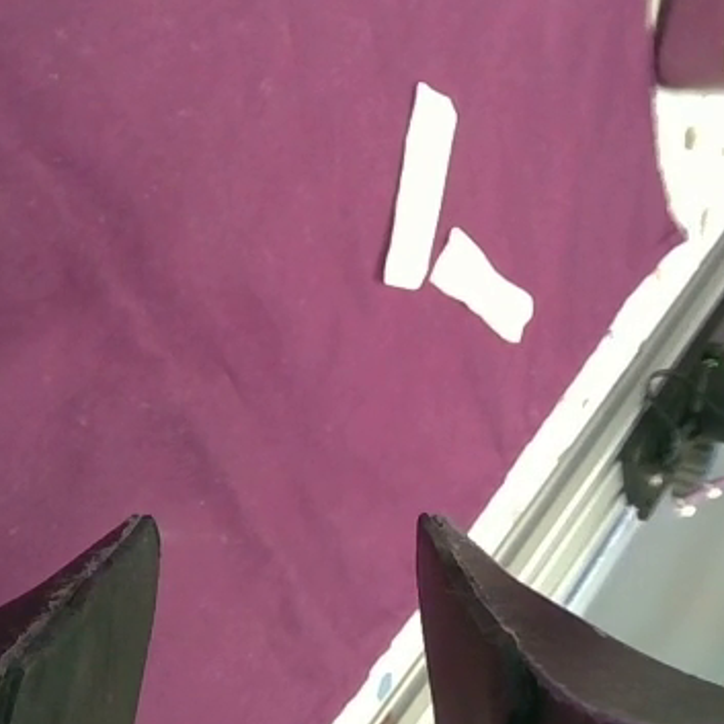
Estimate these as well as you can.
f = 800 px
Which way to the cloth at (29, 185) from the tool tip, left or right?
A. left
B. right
A

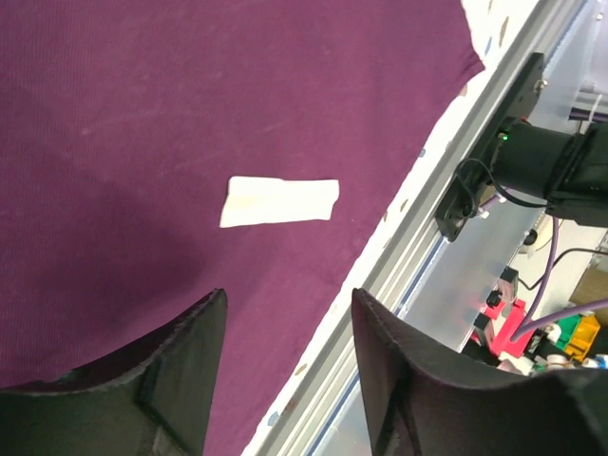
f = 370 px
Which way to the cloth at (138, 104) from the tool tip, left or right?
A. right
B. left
B

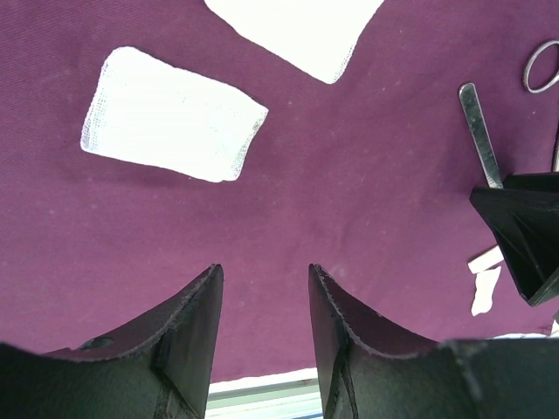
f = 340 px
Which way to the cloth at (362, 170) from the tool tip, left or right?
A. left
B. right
B

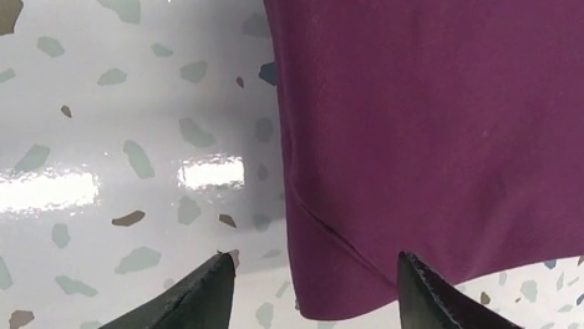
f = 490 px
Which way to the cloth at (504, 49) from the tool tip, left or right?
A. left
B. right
B

